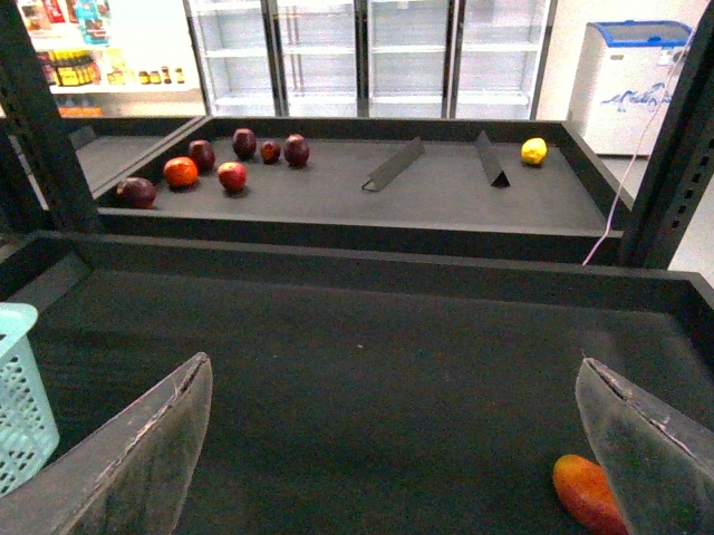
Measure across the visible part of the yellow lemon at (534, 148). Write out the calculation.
Real size ≈ 8.8 cm
Opposite edges: (534, 137), (534, 166)
Size in the image = 166 − 137 = 29 px
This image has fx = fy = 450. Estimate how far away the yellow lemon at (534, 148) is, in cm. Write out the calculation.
Depth = focal length × real size ÷ size in the image = 450 × 8.8 ÷ 29 = 136.6 cm
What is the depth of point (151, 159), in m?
1.262
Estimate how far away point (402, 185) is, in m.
1.246
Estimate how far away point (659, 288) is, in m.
0.734
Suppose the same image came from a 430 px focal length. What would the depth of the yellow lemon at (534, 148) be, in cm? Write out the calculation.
Depth = focal length × real size ÷ size in the image = 430 × 8.8 ÷ 29 = 130.5 cm
